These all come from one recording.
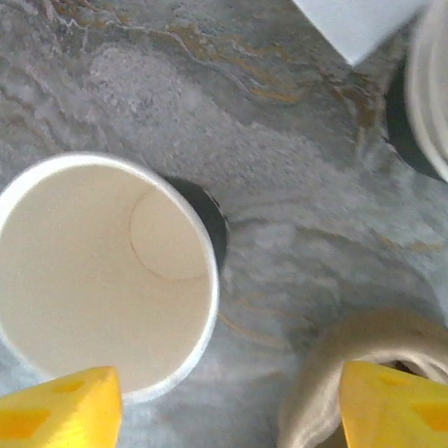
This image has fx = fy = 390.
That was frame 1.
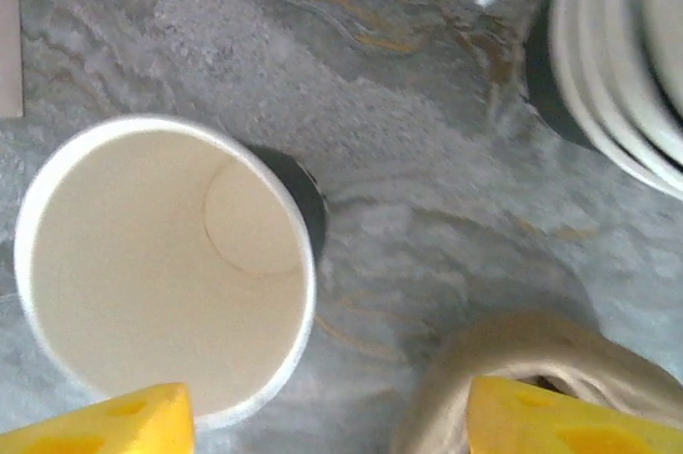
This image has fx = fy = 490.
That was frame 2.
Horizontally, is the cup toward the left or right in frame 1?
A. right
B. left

B

